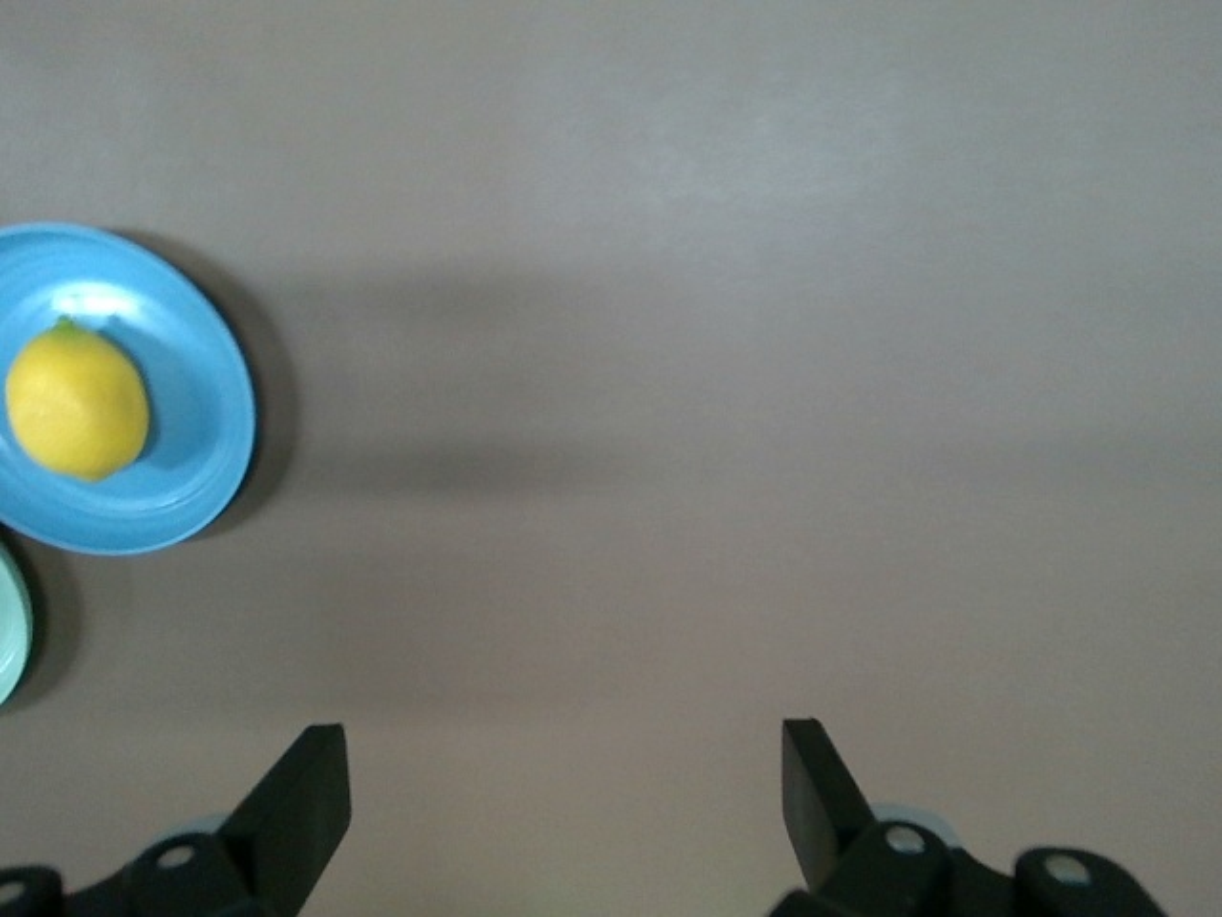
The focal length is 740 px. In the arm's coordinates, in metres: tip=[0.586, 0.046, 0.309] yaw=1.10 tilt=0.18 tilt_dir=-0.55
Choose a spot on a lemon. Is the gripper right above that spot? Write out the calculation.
Lemon: pixel (73, 390)
Where the gripper would land: (599, 412)
Gap right in the image ≈ -0.282 m
Gap up in the image ≈ 0.029 m
Image right, in the arm's axes = (cos(yaw), sin(yaw)) = (cos(1.10), sin(1.10)) = (0.454, 0.891)
Image up, in the arm's axes = (-sin(yaw), cos(yaw)) = (-0.891, 0.454)
Move = gap right · image right + gap up · image up = -0.282 · (0.454, 0.891) + 0.029 · (-0.891, 0.454) = (-0.154, -0.238) m
Target = tip + move = (0.586, 0.046) + (-0.154, -0.238) = (0.432, -0.192) m
Length of the move = √((-0.154)² + (-0.238)²) = 0.283 m
Lined up (within 0.02 m)? 0.283 ≥ 0.02, so no
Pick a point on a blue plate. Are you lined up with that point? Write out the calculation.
Blue plate: pixel (90, 276)
Where the gripper would land: (599, 412)
Gap right in the image ≈ -0.297 m
Gap up in the image ≈ 0.087 m
Image right, in the arm's axes = (cos(yaw), sin(yaw)) = (cos(1.10), sin(1.10)) = (0.454, 0.891)
Image up, in the arm's axes = (-sin(yaw), cos(yaw)) = (-0.891, 0.454)
Move = gap right · image right + gap up · image up = -0.297 · (0.454, 0.891) + 0.087 · (-0.891, 0.454) = (-0.212, -0.225) m
Target = tip + move = (0.586, 0.046) + (-0.212, -0.225) = (0.374, -0.179) m
Length of the move = √((-0.212)² + (-0.225)²) = 0.309 m
Lined up (within 0.02 m)? 0.309 ≥ 0.02, so no
